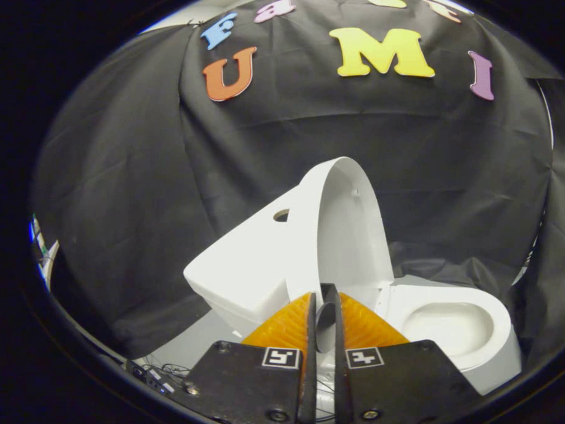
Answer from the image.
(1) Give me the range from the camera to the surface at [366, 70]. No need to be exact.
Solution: ~54 cm
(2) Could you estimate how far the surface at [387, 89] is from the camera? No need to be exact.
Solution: ~57 cm
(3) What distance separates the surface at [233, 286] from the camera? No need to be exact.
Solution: ~18 cm
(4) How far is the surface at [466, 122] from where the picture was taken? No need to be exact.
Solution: ~47 cm
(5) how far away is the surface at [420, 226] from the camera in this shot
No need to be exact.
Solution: ~83 cm
